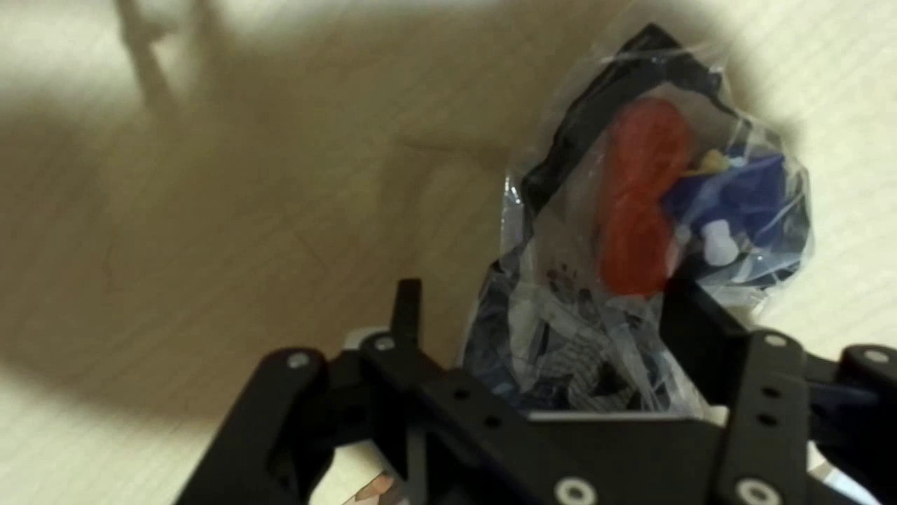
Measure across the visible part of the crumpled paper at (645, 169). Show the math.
True span ≈ 5.7 cm
Edges: (625, 295), (657, 99)
Span in the image = √((657 - 625)² + (295 - 99)²) = 199 px
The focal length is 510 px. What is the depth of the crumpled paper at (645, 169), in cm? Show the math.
Depth = focal length × true span / span in the image = 510 × 5.7 / 199 = 14.6 cm
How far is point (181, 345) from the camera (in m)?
0.24
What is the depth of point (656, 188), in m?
0.14
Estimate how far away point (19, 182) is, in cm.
21.4
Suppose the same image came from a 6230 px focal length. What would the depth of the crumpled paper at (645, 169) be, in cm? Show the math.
Depth = focal length × true span / span in the image = 6230 × 5.7 / 199 = 178.4 cm
